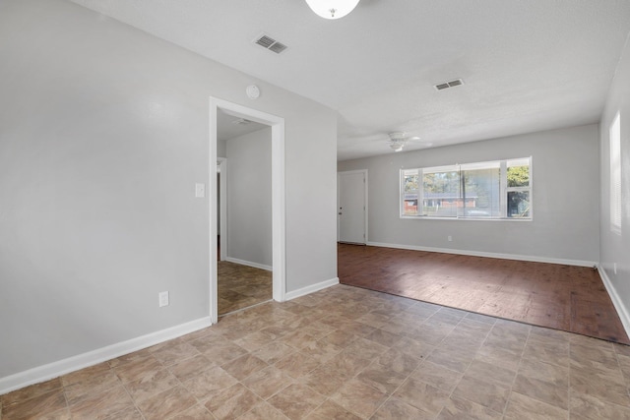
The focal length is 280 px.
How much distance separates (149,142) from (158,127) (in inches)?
5.9

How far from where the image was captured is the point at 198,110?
8.26ft

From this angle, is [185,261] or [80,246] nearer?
[80,246]

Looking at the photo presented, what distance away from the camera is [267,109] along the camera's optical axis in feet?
10.0

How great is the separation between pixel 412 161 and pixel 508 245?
276 cm

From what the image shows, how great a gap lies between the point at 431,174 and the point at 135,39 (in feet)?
20.5

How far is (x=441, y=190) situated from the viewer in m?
6.62

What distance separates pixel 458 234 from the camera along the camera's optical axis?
20.8 ft

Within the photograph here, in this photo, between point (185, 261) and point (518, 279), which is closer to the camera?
point (185, 261)

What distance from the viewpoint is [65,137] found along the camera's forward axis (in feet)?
6.15

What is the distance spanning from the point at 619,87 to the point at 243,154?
16.4ft

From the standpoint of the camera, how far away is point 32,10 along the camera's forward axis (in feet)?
5.84

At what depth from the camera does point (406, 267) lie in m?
5.05

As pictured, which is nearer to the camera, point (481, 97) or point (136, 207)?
point (136, 207)

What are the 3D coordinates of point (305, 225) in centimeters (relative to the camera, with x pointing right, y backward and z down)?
(-12, -354, 20)

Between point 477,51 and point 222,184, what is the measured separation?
15.3ft

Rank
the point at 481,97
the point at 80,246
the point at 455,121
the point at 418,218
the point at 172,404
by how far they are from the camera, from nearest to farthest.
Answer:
the point at 172,404 → the point at 80,246 → the point at 481,97 → the point at 455,121 → the point at 418,218

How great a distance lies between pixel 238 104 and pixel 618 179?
12.7ft

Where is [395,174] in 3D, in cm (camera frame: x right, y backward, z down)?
(210, -734, -93)

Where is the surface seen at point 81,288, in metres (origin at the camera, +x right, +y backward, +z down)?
(-1.61, -1.94, 0.54)

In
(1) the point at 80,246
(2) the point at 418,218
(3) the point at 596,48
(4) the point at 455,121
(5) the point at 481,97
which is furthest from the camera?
(2) the point at 418,218

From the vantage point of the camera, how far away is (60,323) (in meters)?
1.85

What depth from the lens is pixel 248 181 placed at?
5.19m
